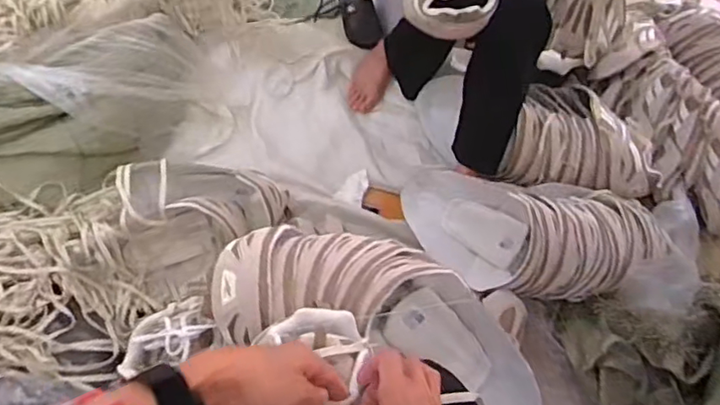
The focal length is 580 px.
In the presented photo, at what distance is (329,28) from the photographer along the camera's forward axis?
140.3cm

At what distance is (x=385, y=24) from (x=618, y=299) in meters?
0.849

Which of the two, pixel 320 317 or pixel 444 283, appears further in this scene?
pixel 444 283

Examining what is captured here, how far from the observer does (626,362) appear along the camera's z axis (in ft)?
3.125

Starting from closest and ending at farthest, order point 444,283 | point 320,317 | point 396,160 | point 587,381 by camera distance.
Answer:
point 320,317 < point 444,283 < point 587,381 < point 396,160

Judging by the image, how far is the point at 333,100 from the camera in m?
1.283

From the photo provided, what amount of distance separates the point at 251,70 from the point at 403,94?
1.148ft

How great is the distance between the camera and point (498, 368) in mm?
683

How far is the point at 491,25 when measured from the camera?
1042 millimetres

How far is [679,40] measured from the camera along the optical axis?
4.191 ft

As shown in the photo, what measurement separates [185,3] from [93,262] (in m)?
0.650

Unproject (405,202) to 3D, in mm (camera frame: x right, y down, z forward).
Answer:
(86, 0, 1068)

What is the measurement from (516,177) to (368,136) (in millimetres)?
339

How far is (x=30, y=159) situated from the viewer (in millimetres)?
1047

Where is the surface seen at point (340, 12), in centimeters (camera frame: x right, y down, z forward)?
(-4.8, -47.6, 142.4)

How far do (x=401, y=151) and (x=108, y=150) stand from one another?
0.567m

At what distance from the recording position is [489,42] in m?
1.053

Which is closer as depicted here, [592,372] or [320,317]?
[320,317]

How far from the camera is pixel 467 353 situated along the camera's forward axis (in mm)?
698

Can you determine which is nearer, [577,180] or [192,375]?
[192,375]

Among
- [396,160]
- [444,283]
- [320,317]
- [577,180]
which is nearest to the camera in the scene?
[320,317]

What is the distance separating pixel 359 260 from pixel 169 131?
0.667 metres

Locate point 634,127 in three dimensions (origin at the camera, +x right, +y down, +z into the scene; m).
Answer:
(0.540, -0.147, 1.092)
